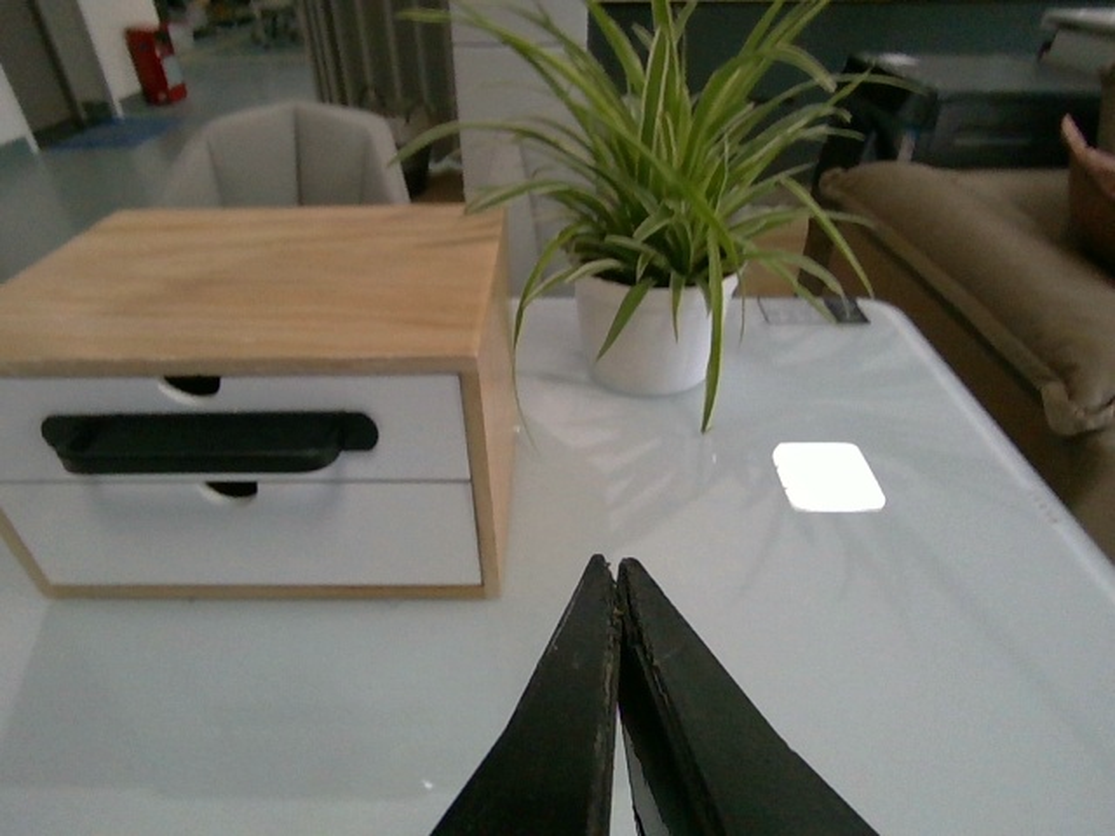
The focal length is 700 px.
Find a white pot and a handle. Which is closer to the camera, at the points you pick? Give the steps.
White pot: pixel (648, 361), depth: about 70.7 cm
Handle: pixel (206, 443), depth: about 40.8 cm
Depths: 40.8 < 70.7
Closer: handle
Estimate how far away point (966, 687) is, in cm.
46.5
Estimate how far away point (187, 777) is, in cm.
41.7
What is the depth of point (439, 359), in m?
0.398
